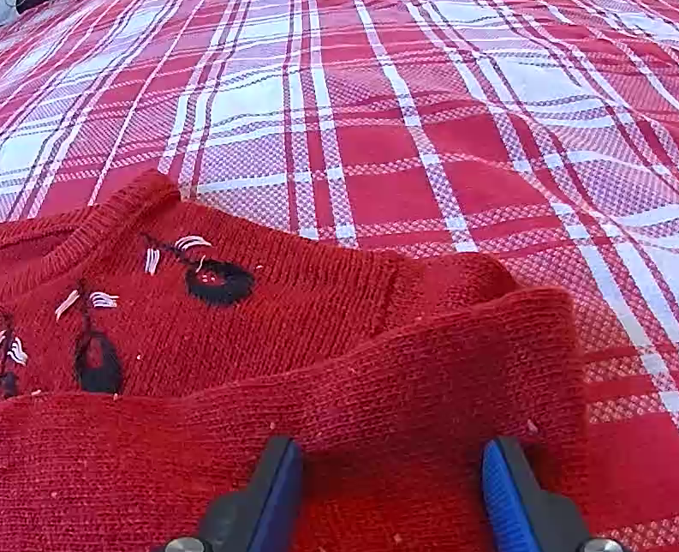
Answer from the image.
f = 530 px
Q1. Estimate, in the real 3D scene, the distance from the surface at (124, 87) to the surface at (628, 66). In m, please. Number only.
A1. 0.354

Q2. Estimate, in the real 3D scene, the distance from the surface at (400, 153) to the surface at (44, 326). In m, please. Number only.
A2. 0.163

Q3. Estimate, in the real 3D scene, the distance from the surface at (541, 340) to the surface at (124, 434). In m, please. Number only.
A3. 0.114

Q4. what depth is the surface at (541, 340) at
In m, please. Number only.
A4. 0.125

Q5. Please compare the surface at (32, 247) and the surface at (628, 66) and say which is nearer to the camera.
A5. surface at (32, 247)

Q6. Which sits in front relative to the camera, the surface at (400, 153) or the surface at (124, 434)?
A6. surface at (124, 434)

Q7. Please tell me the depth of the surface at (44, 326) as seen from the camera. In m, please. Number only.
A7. 0.173

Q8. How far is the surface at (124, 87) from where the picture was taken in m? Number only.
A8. 0.356

